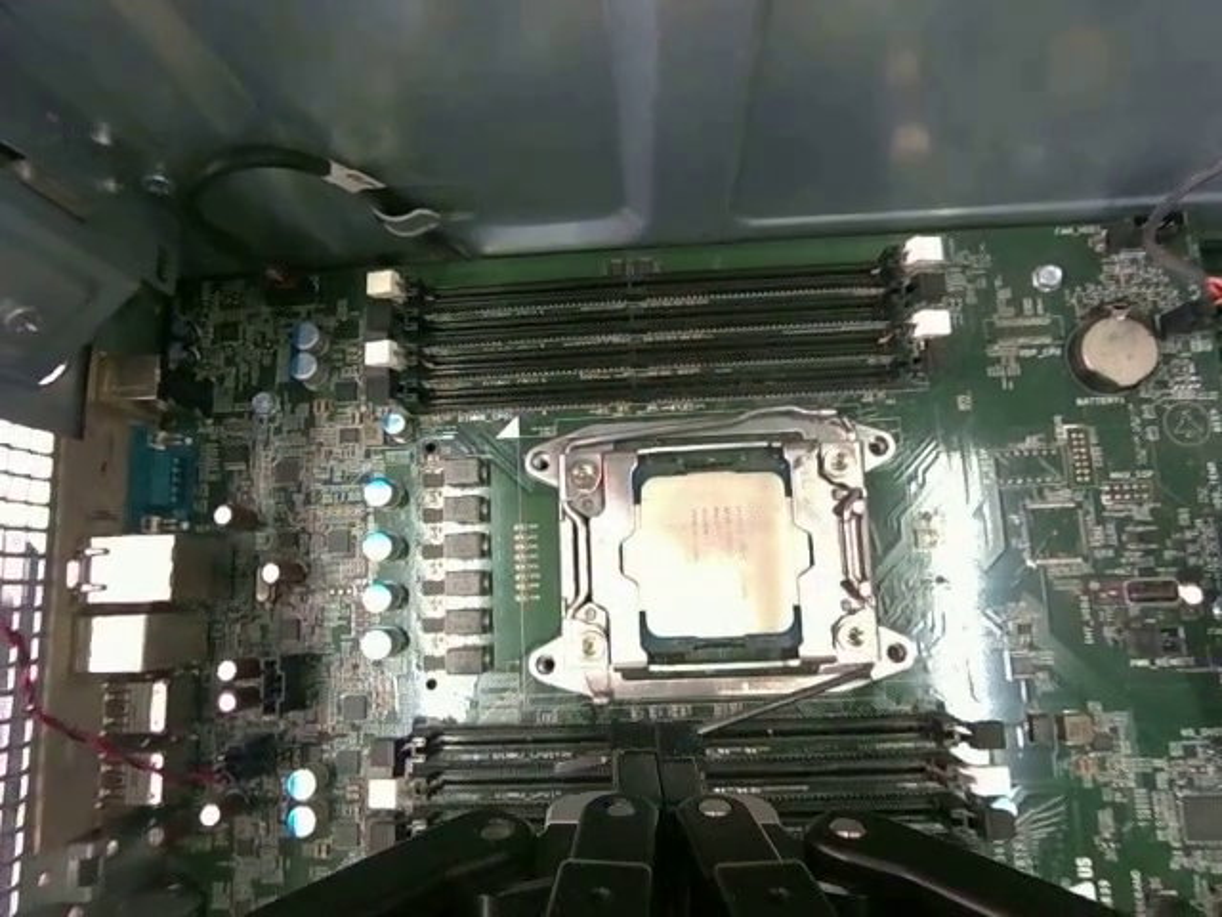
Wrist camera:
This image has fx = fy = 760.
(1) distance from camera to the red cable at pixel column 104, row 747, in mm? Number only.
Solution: 174
